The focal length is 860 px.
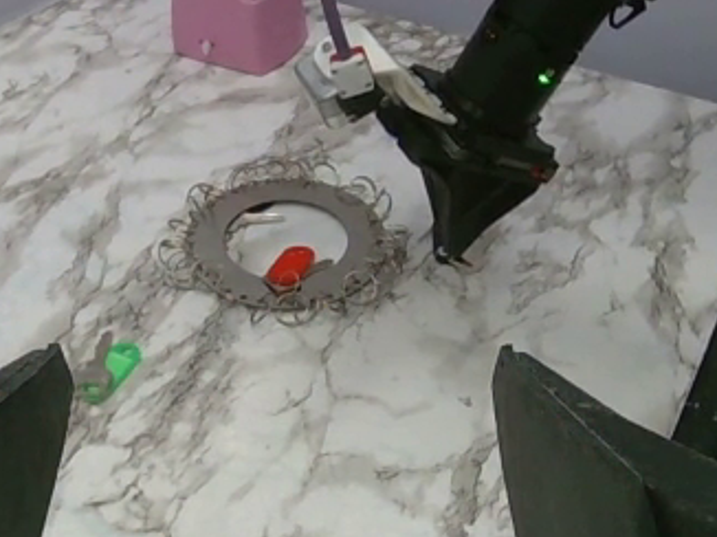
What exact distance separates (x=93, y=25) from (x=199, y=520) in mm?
588

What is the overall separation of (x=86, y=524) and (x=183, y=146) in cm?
34.5

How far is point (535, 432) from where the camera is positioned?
0.423 ft

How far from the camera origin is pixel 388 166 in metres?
0.674

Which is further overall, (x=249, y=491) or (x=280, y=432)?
(x=280, y=432)

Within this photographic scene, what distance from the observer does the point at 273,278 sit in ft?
1.861

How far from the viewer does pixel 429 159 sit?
1.582ft

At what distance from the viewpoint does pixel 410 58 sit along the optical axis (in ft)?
2.645

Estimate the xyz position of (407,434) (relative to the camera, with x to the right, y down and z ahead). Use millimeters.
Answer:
(27, 93, 483)

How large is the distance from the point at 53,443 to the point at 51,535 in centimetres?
32.4

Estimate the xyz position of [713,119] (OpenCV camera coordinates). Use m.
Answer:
(0.298, -0.125, 0.736)

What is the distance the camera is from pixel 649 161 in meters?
0.686

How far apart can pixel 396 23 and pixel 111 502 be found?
0.581 m

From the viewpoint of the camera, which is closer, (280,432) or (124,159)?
(280,432)

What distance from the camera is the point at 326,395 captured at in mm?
502

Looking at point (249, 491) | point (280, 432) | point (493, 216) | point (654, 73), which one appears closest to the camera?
point (249, 491)

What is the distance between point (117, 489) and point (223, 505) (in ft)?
0.189

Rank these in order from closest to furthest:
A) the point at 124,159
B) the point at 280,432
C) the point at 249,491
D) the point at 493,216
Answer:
the point at 249,491 < the point at 280,432 < the point at 493,216 < the point at 124,159

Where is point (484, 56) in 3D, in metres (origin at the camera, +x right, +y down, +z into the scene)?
(0.069, -0.116, 0.475)

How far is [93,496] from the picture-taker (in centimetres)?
44.6

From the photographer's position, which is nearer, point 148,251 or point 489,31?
point 489,31

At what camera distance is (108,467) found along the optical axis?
1.510 ft

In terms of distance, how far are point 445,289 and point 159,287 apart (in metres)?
0.189
